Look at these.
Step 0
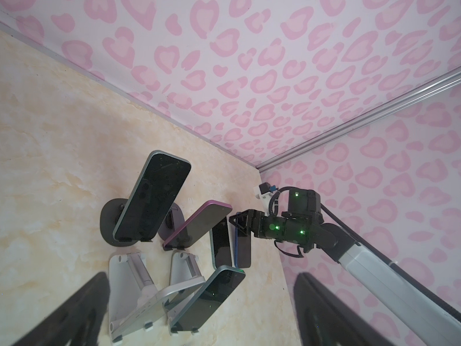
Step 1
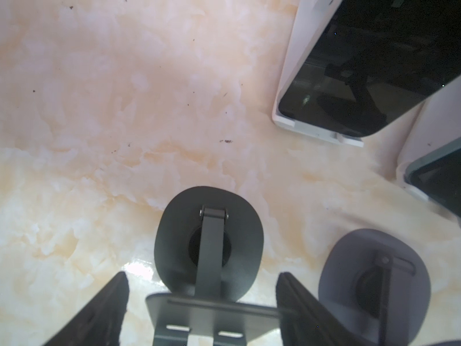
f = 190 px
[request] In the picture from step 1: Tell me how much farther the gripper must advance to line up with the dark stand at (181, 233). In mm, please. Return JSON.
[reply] {"result_mm": 48}
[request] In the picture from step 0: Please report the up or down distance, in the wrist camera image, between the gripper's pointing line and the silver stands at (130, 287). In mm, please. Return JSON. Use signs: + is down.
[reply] {"down_mm": 218}
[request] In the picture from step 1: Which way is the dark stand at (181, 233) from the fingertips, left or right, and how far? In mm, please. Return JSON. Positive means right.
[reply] {"right_mm": -14}
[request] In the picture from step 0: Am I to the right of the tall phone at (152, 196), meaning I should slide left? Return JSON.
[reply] {"result": true}
